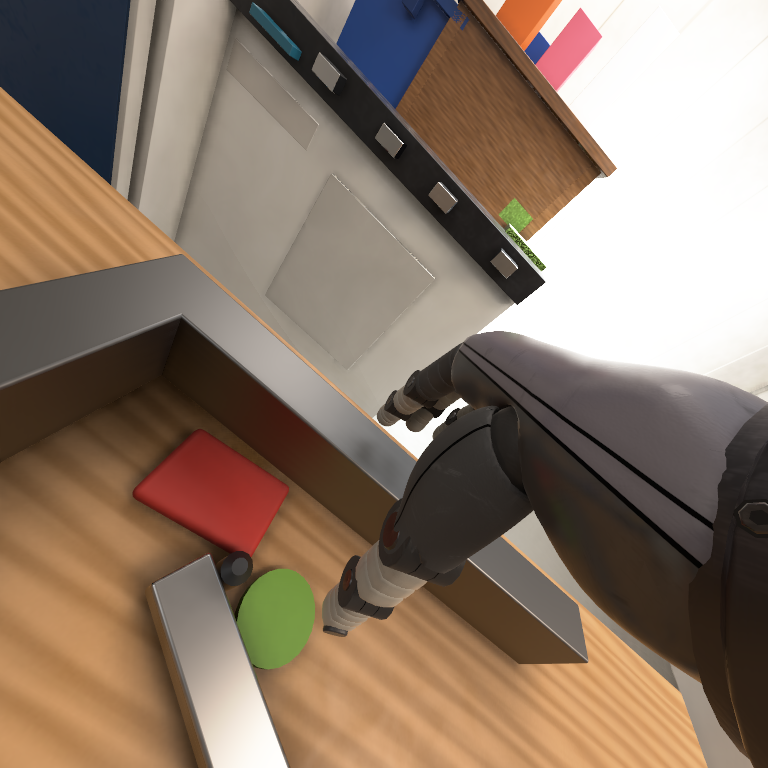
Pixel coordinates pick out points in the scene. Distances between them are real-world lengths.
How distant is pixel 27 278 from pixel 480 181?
46.58 inches

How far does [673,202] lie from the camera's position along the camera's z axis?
1477mm

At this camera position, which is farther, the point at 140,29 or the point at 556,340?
the point at 556,340

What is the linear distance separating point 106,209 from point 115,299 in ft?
0.557

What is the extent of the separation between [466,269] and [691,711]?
3.281 feet

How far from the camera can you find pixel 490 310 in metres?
1.028

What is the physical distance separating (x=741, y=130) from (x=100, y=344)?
2275mm

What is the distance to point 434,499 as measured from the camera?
0.261 feet

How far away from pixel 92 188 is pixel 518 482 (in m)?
0.377

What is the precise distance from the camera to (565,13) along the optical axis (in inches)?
50.68

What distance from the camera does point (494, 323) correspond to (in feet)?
6.663

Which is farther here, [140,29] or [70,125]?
[70,125]

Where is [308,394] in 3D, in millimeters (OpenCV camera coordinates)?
(-48, 7, 197)

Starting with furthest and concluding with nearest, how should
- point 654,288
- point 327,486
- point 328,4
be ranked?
point 654,288, point 328,4, point 327,486

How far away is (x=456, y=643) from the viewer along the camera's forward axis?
23.2 centimetres

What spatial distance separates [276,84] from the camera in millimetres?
888

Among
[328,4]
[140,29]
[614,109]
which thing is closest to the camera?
[140,29]

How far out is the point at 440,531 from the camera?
0.080m

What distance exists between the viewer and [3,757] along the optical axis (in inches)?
4.09

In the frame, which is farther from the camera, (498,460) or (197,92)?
(197,92)

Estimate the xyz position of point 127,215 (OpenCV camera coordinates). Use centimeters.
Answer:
(-21.9, -14.4, 26.1)

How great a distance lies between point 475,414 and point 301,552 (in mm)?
174

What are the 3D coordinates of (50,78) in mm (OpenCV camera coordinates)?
(-914, -837, 840)
